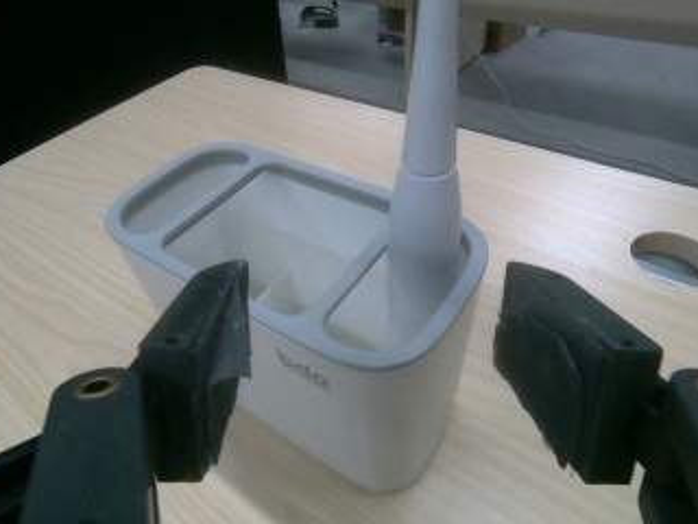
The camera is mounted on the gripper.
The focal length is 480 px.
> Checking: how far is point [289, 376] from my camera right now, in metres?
0.169 metres.
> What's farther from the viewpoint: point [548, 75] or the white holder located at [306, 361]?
Point [548, 75].
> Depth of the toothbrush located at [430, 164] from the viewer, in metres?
0.134 metres.
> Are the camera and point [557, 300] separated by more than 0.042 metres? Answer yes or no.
Yes.
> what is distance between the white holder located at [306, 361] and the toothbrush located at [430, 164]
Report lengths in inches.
2.8 inches.
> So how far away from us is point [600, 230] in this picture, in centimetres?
33.5 centimetres.
